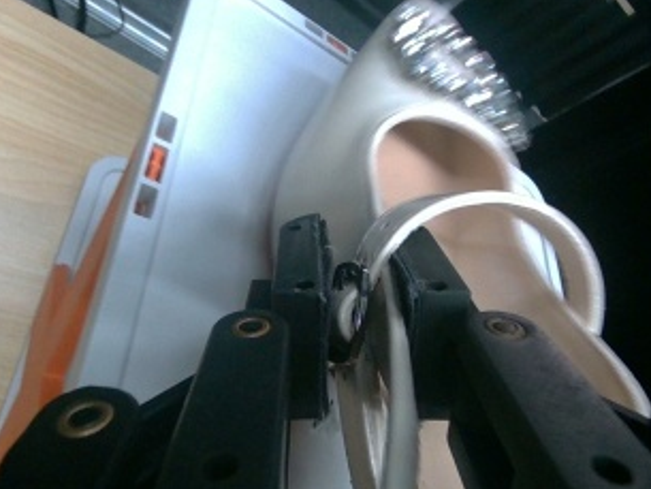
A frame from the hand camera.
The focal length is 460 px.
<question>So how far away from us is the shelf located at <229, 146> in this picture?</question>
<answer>about 16.0 centimeters</answer>
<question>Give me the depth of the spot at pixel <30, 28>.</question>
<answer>about 30.3 centimeters</answer>
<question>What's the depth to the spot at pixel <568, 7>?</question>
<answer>about 197.3 centimeters</answer>
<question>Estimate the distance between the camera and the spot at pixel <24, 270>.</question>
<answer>about 25.2 centimeters</answer>
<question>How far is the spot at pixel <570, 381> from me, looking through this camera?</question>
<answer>about 6.3 centimeters</answer>
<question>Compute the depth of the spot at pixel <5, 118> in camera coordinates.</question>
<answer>about 27.3 centimeters</answer>
